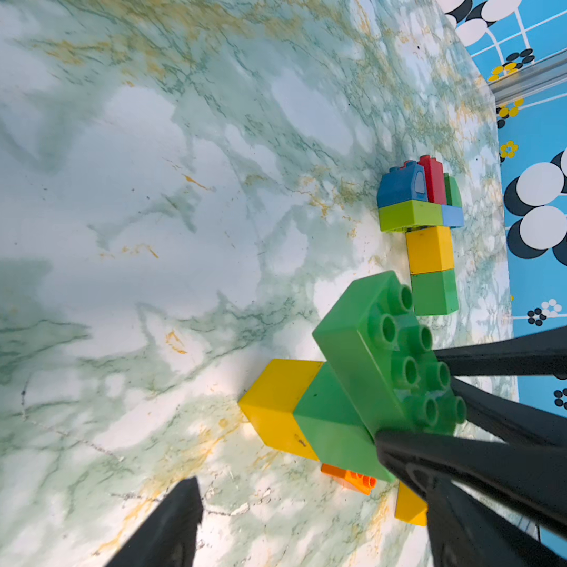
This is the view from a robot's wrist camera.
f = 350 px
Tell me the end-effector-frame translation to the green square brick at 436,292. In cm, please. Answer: right 12, down 6, forward 23
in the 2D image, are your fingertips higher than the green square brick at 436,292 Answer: nope
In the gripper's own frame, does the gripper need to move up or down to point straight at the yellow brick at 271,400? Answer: down
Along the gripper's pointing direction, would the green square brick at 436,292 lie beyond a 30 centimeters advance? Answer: nope
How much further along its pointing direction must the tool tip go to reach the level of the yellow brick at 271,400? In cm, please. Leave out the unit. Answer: 7
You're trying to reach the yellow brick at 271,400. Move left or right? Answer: left
